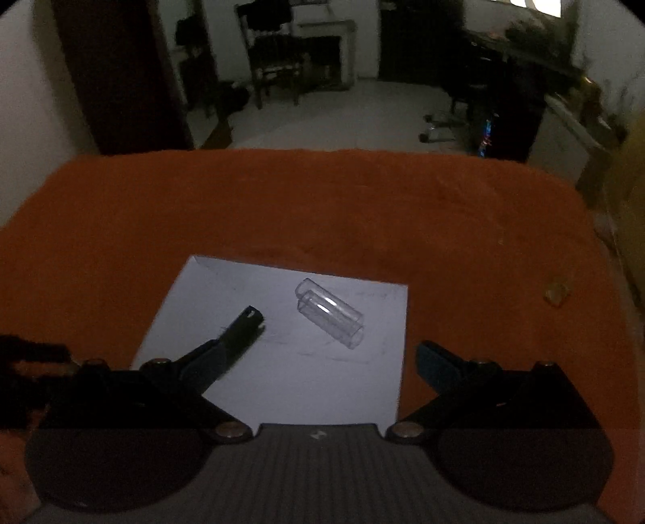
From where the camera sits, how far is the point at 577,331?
0.376m

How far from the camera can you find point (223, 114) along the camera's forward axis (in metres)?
1.665

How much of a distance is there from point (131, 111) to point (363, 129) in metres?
1.386

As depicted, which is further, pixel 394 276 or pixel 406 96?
pixel 406 96

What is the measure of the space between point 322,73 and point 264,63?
1.950 ft

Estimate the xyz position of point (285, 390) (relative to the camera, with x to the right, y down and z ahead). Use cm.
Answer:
(-4.8, 14.2, 35.0)

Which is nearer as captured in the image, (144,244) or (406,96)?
(144,244)

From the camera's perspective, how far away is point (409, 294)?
0.454 meters

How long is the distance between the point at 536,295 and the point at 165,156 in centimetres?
103.1

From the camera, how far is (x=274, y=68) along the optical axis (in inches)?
85.92

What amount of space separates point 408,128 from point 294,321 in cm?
180.9

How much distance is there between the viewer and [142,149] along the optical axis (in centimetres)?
124.0

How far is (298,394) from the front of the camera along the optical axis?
1.136 ft

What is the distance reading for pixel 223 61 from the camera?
2.161 meters

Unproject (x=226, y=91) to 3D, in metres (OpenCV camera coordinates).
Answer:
(-0.830, -1.554, 2.141)

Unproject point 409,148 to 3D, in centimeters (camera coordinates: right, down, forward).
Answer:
(50.0, -73.7, 161.3)

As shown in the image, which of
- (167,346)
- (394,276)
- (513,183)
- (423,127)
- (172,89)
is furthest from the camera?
(423,127)

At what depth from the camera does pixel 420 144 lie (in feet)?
5.350

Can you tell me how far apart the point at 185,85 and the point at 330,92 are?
4.432ft

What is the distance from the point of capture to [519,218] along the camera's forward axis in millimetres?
541

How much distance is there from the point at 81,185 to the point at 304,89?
85.40 inches

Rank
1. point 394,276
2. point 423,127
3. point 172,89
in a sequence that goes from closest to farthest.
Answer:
point 394,276
point 172,89
point 423,127

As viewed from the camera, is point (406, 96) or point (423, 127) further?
point (406, 96)
